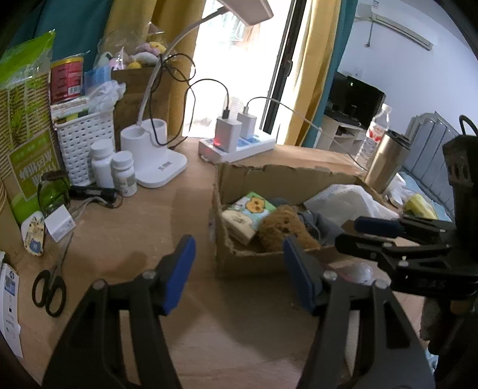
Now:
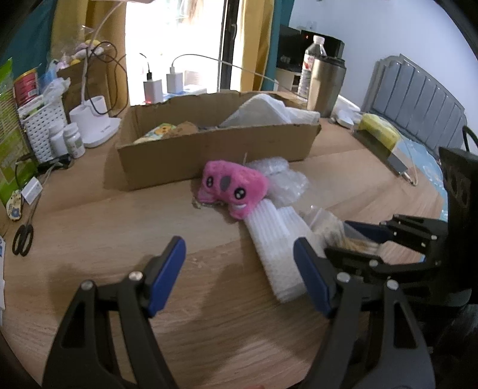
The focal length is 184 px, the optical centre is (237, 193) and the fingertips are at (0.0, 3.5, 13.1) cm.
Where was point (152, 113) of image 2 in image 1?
[240, 176]
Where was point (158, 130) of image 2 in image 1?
[249, 203]
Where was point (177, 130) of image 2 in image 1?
[282, 219]
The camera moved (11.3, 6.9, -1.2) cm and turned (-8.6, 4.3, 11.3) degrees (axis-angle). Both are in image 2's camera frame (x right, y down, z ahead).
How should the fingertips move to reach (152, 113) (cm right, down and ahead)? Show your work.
Match in image 1: (240, 176)
Lens distortion: too large to triangulate
Estimated depth: about 24.3 cm
Right of the camera: about -13.3 cm
Down from the camera: about -12.4 cm
Offset = (right, down, depth) - fingertips = (-13.3, -12.4, 24.3) - (0.0, 3.5, 13.1) = (-13.3, -15.9, 11.2) cm
Between the fingers? no
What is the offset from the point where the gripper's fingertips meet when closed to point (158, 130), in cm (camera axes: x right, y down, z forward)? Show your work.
Match in image 1: (249, 203)
Lens distortion: too large to triangulate
Estimated depth: about 23.9 cm
Right of the camera: about -11.5 cm
Down from the camera: about -9.3 cm
Offset = (right, down, depth) - fingertips = (-11.5, -9.3, 23.9) - (0.0, 3.5, 13.1) = (-11.5, -12.8, 10.8) cm
Between the fingers? no
